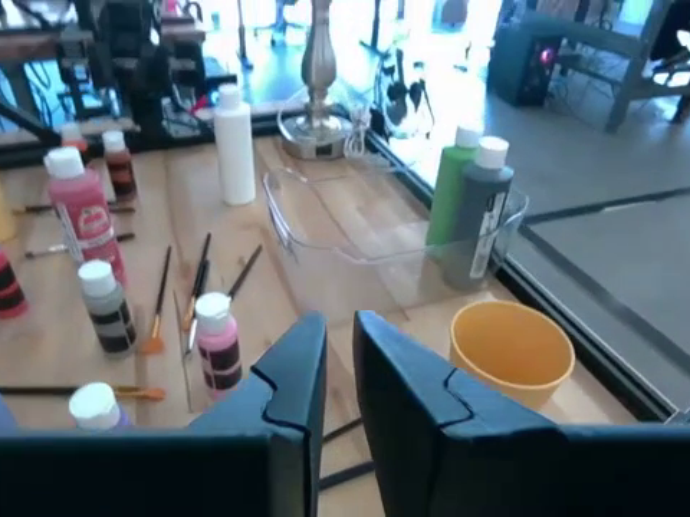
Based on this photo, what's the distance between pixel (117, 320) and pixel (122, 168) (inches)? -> 12.3
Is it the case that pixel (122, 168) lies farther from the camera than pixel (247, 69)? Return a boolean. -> False
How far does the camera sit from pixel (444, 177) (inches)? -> 20.5
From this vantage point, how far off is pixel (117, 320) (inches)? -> 15.9
